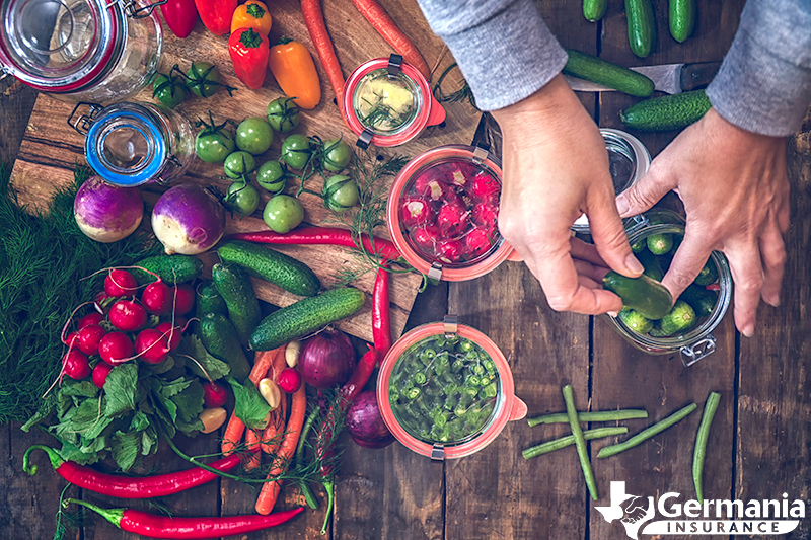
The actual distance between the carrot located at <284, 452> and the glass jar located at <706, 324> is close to 36 centimetres.
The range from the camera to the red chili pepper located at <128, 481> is 61 centimetres.
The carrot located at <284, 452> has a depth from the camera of 61 centimetres.
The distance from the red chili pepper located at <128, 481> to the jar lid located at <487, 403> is 31 centimetres.
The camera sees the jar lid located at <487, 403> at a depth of 59 centimetres.
